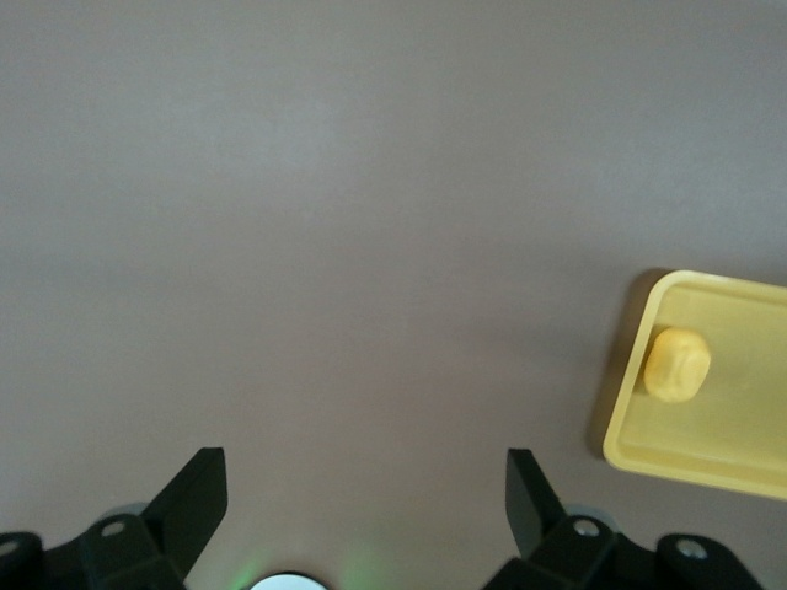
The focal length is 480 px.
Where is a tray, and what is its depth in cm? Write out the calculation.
Location: (726, 443)
Opposite edges: (691, 482), (728, 278)
Size in pixels = sqrt((728 - 691)**2 + (482 - 278)**2) = 207 px
Actual size ~ 25.9 cm
Depth = focal length * actual size / size in pixels = 480 * 25.9 / 207 = 60.1 cm
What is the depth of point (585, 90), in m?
0.52
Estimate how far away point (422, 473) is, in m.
0.64
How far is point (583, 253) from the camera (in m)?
0.56
